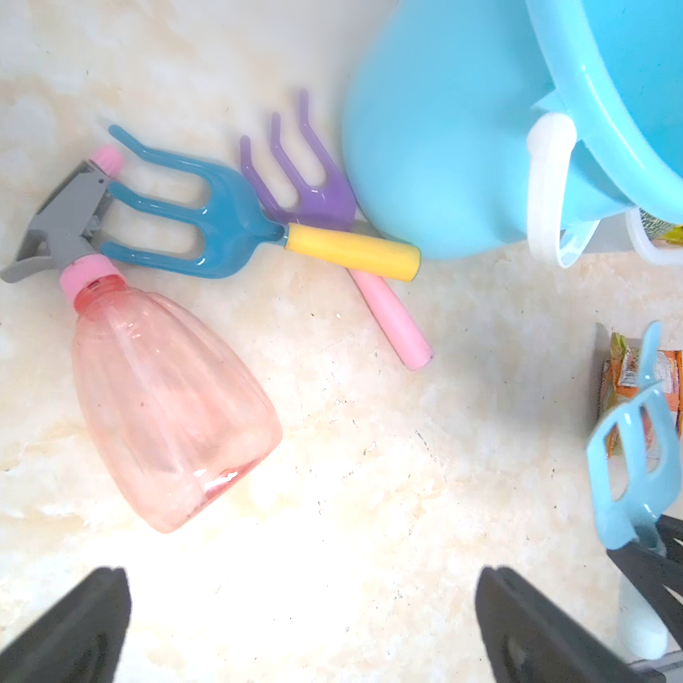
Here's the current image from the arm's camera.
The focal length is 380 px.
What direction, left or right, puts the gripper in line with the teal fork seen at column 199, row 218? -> left
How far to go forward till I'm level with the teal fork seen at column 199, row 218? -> 19.8 cm
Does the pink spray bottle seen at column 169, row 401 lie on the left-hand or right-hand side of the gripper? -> left
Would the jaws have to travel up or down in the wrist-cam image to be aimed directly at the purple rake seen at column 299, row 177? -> up
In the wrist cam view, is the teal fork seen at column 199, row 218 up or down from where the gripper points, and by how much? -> up by 5.3 cm
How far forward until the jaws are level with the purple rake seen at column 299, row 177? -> 24.7 cm
